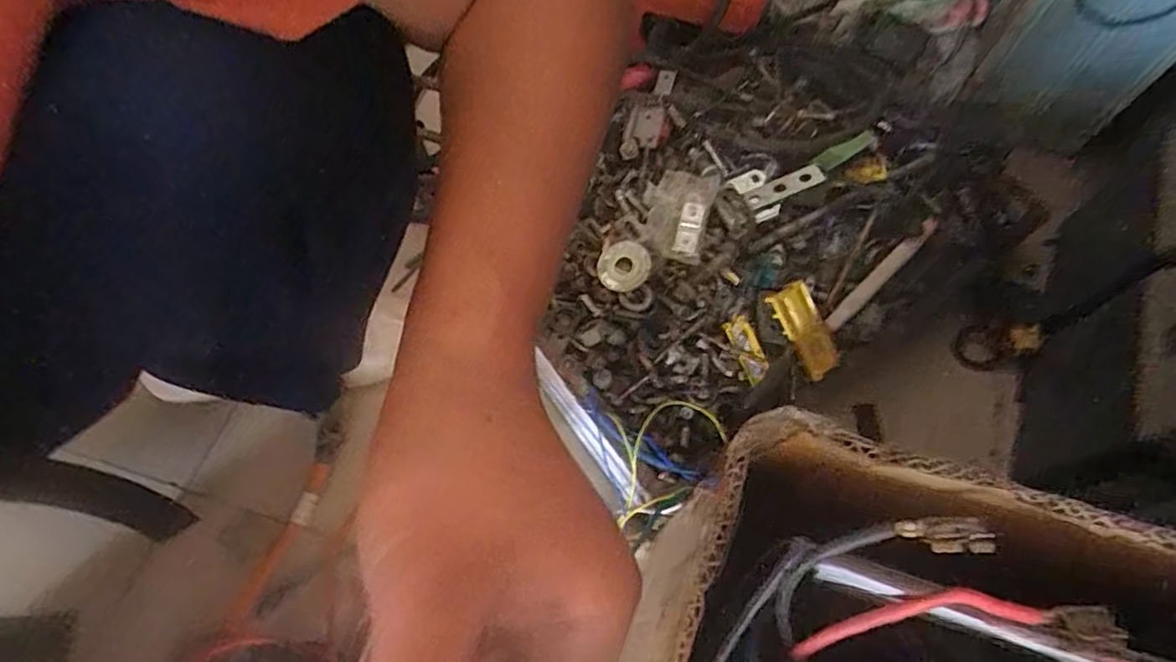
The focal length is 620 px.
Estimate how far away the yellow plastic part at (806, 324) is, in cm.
53.5
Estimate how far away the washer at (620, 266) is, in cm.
56.2
